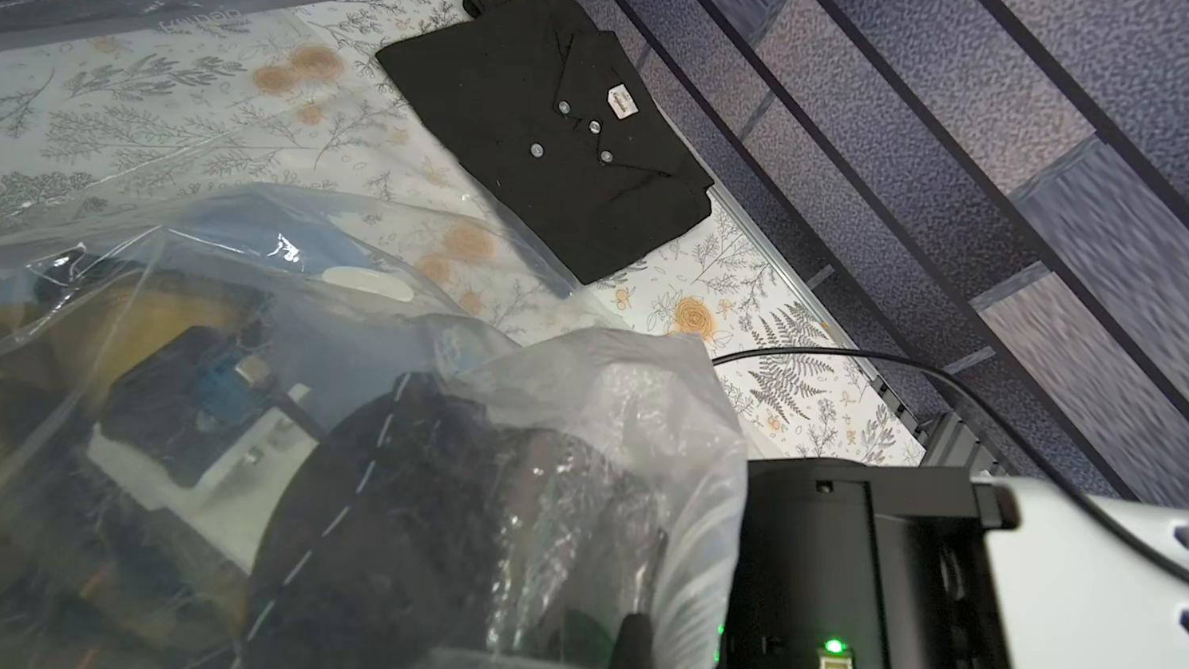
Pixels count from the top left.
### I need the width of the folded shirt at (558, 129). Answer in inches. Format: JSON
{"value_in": 12.3}

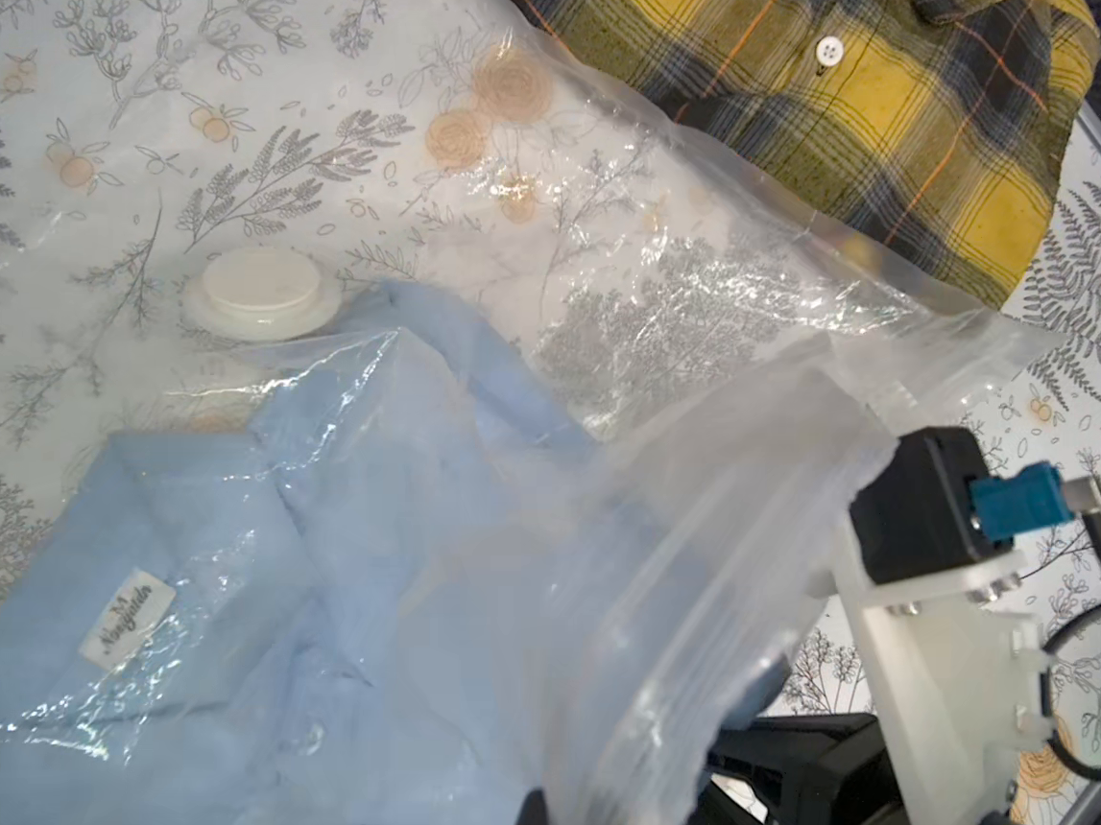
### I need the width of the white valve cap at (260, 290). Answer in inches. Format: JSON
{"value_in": 1.6}

